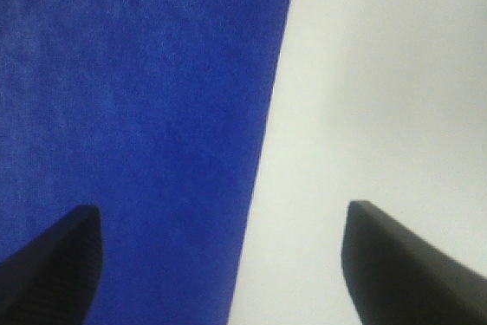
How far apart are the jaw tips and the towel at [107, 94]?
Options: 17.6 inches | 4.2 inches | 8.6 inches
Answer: 8.6 inches
